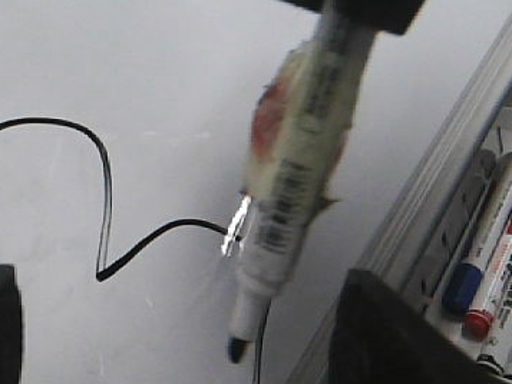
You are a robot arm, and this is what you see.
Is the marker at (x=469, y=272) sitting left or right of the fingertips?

right

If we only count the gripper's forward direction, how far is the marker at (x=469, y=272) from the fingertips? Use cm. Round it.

29 cm

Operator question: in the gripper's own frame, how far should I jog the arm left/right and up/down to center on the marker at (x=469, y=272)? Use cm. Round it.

right 19 cm and down 18 cm

